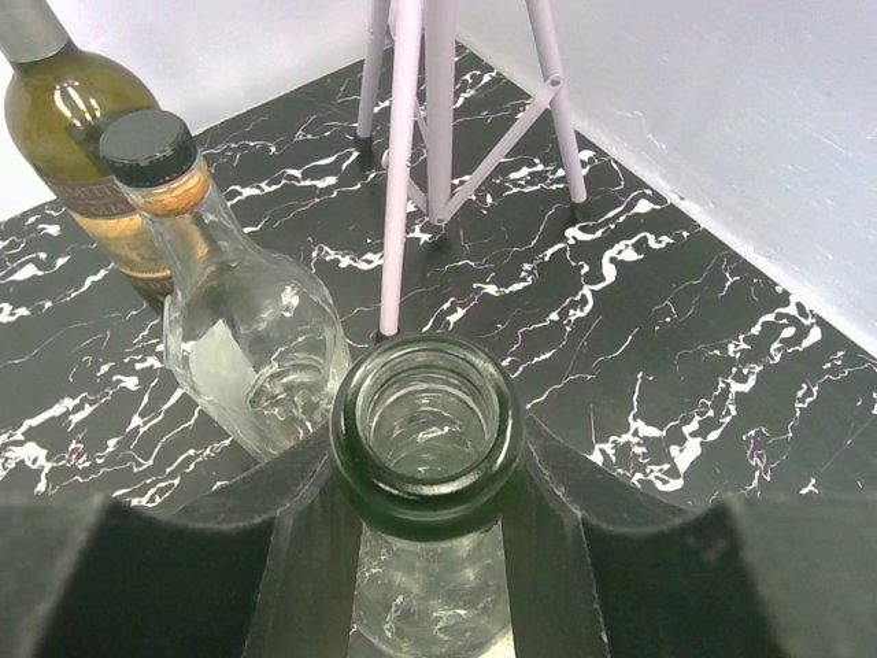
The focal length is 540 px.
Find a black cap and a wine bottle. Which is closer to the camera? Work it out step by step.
Black cap: at (147, 147), depth ≈ 17.1 cm
Wine bottle: at (69, 92), depth ≈ 25.8 cm
Compare the depths: 17.1 < 25.8
Closer: black cap
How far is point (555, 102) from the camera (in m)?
0.372
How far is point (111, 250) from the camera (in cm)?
32.6
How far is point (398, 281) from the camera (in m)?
0.368
